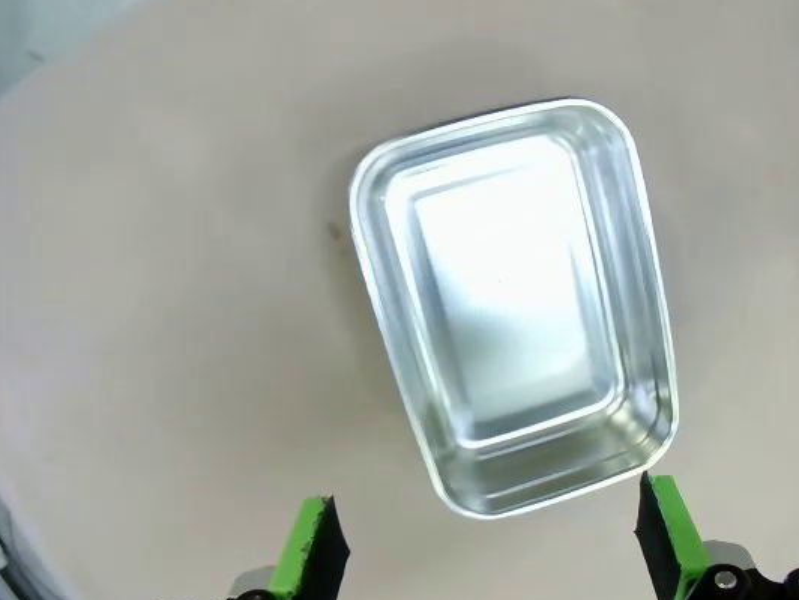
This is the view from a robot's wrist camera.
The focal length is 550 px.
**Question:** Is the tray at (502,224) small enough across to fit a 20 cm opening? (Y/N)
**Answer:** Y.

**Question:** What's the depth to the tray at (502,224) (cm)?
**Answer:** Approx. 28.2 cm.

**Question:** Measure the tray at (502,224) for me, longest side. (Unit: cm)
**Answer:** Approx. 19.2 cm.

